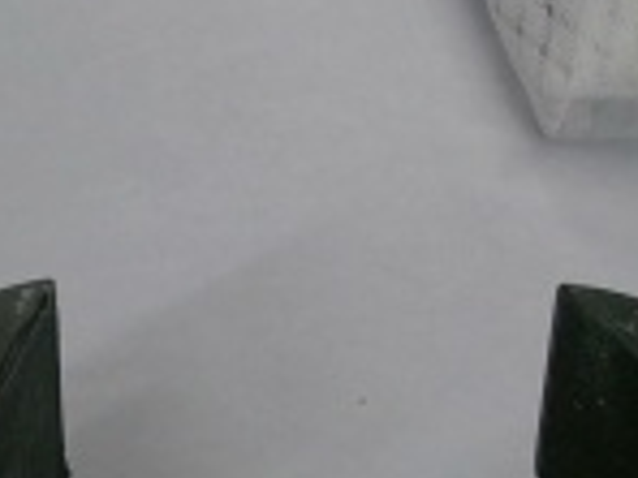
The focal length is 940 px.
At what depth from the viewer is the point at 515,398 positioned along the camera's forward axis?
16.2 centimetres

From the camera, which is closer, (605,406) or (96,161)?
(605,406)

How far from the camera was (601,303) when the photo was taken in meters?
0.099

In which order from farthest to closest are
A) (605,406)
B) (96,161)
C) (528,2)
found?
(528,2) → (96,161) → (605,406)

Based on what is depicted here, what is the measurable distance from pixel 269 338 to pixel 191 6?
0.067 meters

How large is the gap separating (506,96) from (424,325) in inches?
2.24

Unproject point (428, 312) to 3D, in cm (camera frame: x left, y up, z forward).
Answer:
(-1.8, -1.3, 16.4)

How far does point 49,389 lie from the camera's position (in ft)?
0.315

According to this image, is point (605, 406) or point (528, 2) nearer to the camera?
point (605, 406)

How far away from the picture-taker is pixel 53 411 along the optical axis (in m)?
0.097

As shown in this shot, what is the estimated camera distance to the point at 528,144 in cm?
19.1

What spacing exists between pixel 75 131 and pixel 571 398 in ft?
0.311

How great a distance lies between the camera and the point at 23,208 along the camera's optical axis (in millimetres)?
147

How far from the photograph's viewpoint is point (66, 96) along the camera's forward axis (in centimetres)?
16.0

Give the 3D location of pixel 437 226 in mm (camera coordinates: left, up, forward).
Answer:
(-21, 2, 174)

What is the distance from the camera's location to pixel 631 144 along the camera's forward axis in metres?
0.201

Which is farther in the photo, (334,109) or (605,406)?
(334,109)

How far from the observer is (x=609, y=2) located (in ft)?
0.651

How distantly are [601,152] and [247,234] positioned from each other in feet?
0.260

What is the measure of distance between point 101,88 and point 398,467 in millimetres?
82

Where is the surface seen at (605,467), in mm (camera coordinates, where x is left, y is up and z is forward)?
(-28, -22, 93)

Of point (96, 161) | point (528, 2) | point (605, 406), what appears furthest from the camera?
point (528, 2)
